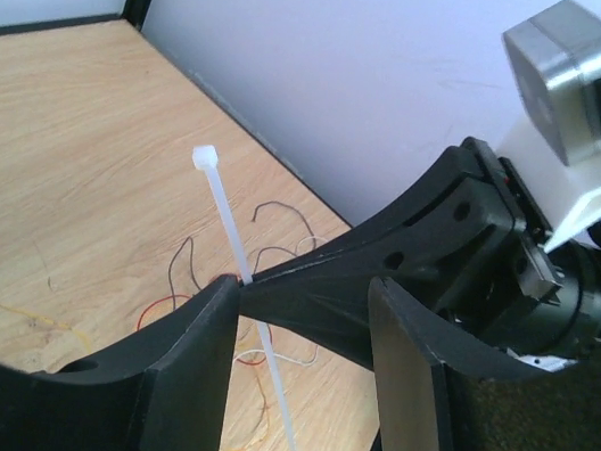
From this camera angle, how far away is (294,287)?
0.656ft

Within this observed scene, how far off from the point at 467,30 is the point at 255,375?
52.6 cm

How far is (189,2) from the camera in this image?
30.46 inches

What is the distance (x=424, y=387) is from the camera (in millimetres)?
75

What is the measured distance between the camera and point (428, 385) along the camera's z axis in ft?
0.238

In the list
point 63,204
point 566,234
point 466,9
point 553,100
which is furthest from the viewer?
point 466,9

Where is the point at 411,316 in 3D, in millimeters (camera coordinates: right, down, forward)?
(25, 21, 101)

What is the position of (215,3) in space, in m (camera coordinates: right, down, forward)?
(-0.142, -0.371, 0.753)

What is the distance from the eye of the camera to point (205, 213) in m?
0.595

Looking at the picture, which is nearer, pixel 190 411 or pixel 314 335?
pixel 190 411

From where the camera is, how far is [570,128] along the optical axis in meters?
0.142

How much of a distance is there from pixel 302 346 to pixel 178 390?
48.6 centimetres

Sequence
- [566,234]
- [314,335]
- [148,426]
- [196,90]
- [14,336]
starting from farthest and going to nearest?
[196,90] → [14,336] → [314,335] → [566,234] → [148,426]

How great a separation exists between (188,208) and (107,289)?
0.531 feet

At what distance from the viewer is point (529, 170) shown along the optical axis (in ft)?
0.575

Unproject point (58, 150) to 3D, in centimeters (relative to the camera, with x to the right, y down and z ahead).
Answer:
(-28.9, -8.9, 53.1)

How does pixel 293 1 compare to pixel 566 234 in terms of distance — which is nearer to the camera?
pixel 566 234

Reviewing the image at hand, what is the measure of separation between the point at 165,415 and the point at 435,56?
2.186 feet

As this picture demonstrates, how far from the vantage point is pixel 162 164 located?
607mm

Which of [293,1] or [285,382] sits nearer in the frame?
[285,382]

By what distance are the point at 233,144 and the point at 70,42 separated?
276 mm

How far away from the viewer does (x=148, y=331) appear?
0.093 m

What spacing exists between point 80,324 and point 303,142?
1.626 ft
